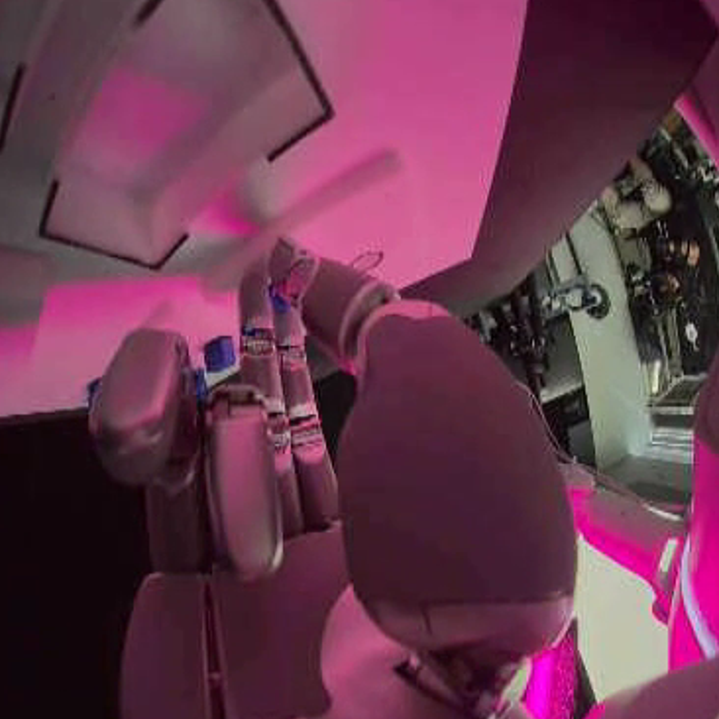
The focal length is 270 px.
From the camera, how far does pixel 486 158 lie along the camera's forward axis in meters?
0.11

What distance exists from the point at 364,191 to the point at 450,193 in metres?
0.06

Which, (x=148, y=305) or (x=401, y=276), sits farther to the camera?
(x=401, y=276)

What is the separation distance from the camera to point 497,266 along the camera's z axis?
0.30 meters

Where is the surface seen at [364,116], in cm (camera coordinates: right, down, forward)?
(0.2, -6.4, 7.3)

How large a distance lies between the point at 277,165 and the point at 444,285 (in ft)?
0.84

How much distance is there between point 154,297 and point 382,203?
120 millimetres

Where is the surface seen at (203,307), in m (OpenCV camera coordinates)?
(-0.090, -0.025, 0.135)

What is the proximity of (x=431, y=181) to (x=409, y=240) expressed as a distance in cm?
4.9

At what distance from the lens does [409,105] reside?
7.3 centimetres

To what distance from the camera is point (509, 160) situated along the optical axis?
0.12m

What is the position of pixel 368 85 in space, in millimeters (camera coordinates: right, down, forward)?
(3, -66, 63)

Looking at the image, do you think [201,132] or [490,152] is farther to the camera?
[490,152]

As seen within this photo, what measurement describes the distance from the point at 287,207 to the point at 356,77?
0.169ft

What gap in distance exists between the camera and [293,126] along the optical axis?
52 mm

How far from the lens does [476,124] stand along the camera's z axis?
88 mm

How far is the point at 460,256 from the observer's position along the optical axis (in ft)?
0.74

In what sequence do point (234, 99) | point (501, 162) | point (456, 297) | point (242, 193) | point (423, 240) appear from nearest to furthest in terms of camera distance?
1. point (234, 99)
2. point (242, 193)
3. point (501, 162)
4. point (423, 240)
5. point (456, 297)

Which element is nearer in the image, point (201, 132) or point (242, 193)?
point (201, 132)

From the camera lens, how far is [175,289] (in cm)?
11.2

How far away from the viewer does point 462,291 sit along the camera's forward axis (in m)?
0.36

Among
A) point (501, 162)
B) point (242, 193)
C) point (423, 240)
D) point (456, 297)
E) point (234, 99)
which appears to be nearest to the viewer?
point (234, 99)
